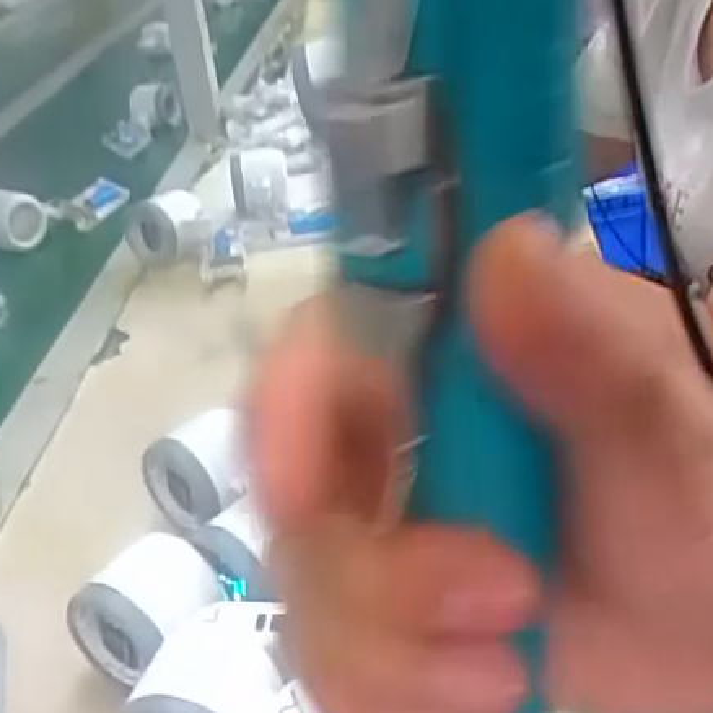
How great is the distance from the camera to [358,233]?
14.1 cm

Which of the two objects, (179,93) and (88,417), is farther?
(179,93)

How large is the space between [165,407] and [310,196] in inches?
17.61

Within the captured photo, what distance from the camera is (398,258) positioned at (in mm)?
141

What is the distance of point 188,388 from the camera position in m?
0.67

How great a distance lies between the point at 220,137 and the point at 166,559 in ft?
2.55

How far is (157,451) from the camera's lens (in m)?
0.53

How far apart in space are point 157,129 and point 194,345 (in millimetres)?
599

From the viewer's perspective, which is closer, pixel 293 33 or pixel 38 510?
pixel 38 510

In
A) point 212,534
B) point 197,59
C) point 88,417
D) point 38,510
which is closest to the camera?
point 212,534

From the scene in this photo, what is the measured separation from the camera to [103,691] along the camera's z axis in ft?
1.46

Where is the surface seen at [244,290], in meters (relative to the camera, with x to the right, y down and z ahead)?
(-0.092, -0.054, 0.789)

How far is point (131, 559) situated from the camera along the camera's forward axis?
0.45m

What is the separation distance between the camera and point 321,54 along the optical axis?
552 mm

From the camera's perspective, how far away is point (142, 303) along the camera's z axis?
79.7 cm

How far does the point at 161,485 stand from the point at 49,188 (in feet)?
4.58

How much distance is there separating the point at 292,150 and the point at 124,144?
244 millimetres

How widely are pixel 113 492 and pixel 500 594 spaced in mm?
462

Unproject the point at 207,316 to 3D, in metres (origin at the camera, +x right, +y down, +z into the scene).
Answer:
(-0.117, -0.031, 0.753)

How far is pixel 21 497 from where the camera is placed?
574 millimetres

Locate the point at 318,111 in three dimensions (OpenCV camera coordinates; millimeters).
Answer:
(-23, -147, 574)

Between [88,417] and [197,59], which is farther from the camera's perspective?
[197,59]

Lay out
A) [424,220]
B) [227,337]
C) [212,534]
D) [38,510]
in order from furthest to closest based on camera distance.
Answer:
1. [227,337]
2. [38,510]
3. [212,534]
4. [424,220]
